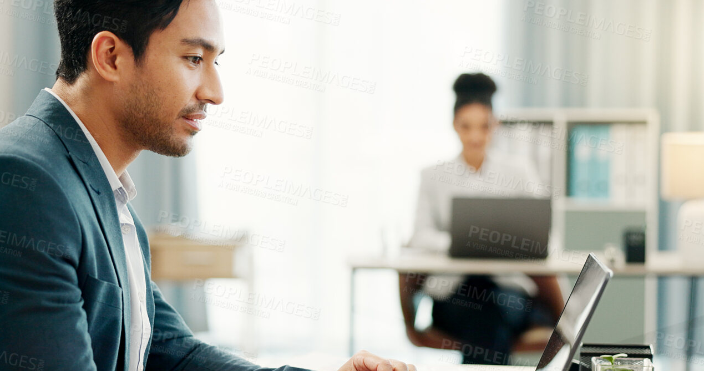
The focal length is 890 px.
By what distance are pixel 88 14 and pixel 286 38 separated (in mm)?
3762

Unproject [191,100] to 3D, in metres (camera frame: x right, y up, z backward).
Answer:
(-0.24, 0.13, -1.30)

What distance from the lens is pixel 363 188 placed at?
4.99m

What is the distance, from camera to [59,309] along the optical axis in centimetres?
98

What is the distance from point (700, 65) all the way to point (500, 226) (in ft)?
6.46

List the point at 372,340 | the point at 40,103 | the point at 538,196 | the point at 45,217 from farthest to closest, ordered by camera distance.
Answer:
the point at 372,340 → the point at 538,196 → the point at 40,103 → the point at 45,217

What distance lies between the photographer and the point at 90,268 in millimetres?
1091

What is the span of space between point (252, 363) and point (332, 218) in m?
3.60

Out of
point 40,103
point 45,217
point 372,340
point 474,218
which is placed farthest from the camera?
point 372,340

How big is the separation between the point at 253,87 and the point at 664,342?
258 cm

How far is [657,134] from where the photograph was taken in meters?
4.76

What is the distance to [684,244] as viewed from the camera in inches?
143

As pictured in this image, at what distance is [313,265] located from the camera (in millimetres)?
5001

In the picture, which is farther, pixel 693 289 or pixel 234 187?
pixel 234 187

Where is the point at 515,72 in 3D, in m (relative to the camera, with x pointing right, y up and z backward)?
(0.87, 0.60, -4.83)

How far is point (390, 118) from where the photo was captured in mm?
4971

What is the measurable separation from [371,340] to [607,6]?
219 centimetres

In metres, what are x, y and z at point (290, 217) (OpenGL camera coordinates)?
(-0.35, -0.18, -5.00)

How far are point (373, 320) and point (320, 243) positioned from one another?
522 millimetres

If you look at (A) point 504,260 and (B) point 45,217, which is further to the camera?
(A) point 504,260

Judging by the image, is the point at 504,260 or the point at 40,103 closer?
the point at 40,103

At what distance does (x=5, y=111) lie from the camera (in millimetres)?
4917

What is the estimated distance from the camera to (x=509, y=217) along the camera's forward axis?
11.1ft
